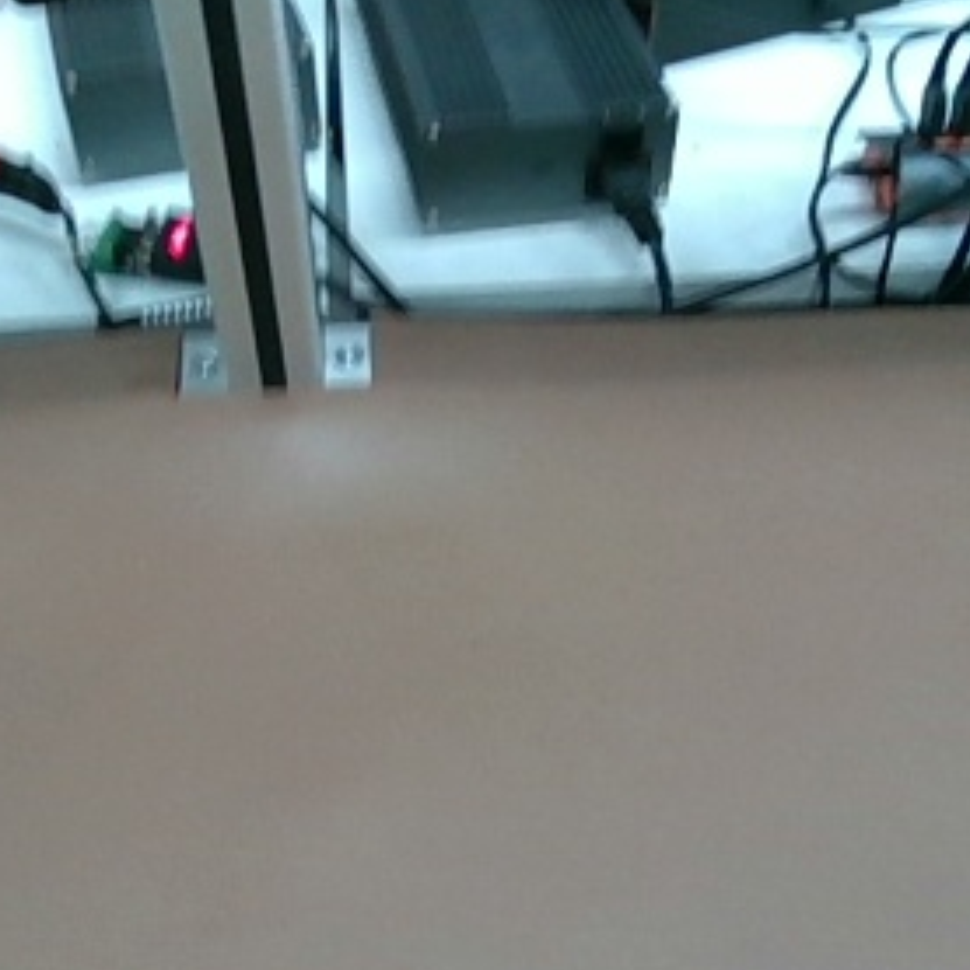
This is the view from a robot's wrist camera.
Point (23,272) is 0.0 centimeters above the work surface.
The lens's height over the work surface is 38.4 centimeters.
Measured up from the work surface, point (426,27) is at 5.2 centimeters.
